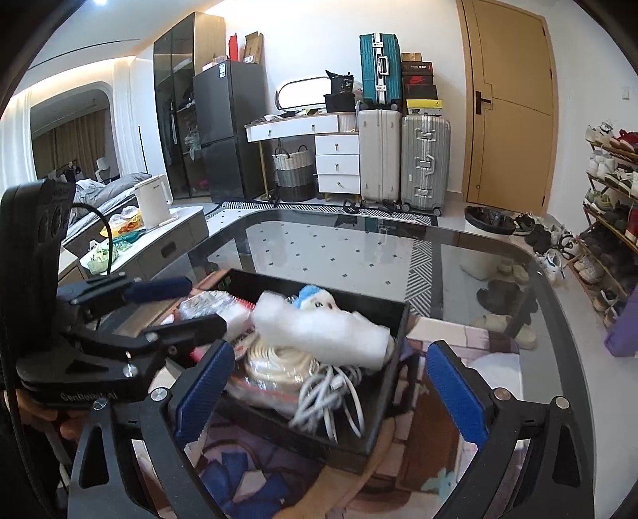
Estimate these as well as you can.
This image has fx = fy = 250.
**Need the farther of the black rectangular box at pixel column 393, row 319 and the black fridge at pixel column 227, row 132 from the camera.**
the black fridge

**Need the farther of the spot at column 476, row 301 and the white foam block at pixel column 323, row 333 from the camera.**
the spot at column 476, row 301

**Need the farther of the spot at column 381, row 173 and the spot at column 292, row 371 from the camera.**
the spot at column 381, row 173

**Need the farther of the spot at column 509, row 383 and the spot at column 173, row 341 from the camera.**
the spot at column 509, row 383

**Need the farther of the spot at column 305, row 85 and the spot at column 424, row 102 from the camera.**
the spot at column 305, row 85

